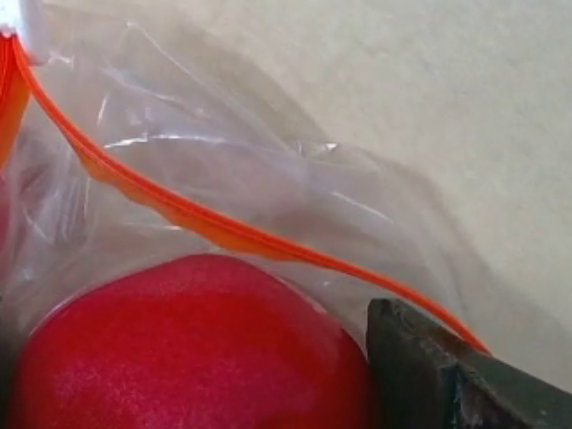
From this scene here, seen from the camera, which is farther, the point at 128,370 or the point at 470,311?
the point at 470,311

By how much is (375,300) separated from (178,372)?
5.9 centimetres

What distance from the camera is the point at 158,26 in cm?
16.3

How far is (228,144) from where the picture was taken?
16.3 cm

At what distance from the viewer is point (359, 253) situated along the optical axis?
0.16 metres

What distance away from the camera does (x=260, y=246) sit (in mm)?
148

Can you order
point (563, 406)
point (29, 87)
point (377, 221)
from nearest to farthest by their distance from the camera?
point (563, 406) < point (29, 87) < point (377, 221)

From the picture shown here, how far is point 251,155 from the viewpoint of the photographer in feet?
0.53

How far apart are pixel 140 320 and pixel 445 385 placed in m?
0.04

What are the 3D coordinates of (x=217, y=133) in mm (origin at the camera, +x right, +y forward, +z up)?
(-16, 163, 19)

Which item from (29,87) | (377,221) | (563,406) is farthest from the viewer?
(377,221)

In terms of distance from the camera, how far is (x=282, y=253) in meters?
0.15

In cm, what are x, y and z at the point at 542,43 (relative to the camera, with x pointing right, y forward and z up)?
(4.8, 14.0, 3.2)

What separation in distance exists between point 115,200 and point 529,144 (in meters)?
0.09

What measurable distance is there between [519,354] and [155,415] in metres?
0.09

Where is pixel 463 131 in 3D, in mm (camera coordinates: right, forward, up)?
(35, 148, 17)

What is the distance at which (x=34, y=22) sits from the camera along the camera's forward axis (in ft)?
0.47

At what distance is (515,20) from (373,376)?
73 mm

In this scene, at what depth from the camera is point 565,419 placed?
83 mm

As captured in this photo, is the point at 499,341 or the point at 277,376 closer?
the point at 277,376

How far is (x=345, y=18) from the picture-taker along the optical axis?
5.92 inches

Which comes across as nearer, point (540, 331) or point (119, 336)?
point (119, 336)

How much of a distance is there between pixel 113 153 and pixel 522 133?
0.09m
